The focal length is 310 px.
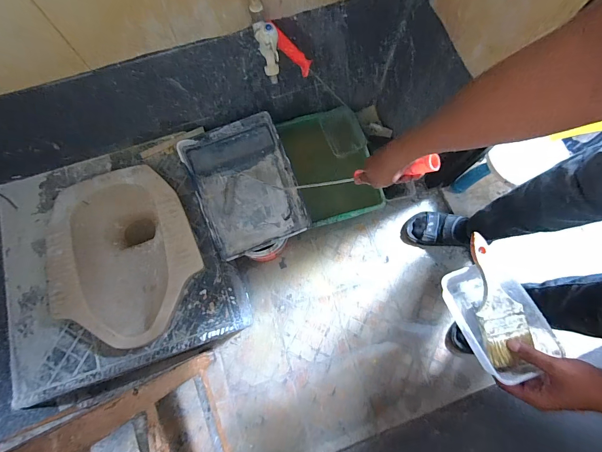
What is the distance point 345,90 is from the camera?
1041 millimetres

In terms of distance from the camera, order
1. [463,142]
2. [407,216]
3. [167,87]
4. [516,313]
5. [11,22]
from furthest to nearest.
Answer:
[407,216]
[167,87]
[11,22]
[516,313]
[463,142]

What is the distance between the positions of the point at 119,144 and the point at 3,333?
571 mm

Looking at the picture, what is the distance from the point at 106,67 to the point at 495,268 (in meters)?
1.415

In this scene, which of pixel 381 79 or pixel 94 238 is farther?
pixel 381 79

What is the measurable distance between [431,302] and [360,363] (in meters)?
0.305

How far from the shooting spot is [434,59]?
31.65 inches

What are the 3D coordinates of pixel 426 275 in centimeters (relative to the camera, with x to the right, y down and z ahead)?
(42.4, 16.7, 104.1)

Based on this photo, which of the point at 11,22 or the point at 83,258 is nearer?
the point at 11,22

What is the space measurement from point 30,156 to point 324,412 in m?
1.103

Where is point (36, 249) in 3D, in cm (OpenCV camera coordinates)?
(-74.0, 6.5, 86.2)

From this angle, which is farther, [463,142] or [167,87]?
[167,87]

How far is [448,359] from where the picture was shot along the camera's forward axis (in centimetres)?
96.4

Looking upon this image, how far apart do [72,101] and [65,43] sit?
0.160m

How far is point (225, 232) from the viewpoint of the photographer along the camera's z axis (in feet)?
2.895

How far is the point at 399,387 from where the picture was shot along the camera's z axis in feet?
3.122

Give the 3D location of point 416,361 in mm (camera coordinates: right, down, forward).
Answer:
(365, 427, 973)

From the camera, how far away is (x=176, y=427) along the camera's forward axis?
918 mm

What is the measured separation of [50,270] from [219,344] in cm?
50.6

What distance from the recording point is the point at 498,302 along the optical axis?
49.6 cm

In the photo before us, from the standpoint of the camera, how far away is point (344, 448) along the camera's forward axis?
0.893 metres

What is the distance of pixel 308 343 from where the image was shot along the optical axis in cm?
98.7

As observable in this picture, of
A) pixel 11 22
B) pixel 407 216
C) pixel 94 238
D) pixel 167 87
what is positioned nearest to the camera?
pixel 11 22
